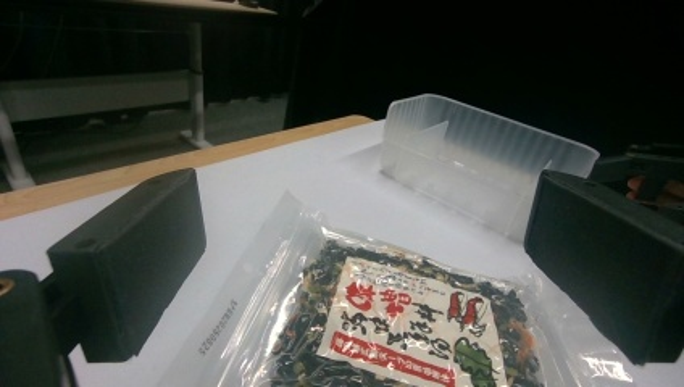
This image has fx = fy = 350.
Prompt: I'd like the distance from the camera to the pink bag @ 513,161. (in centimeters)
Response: not in the image

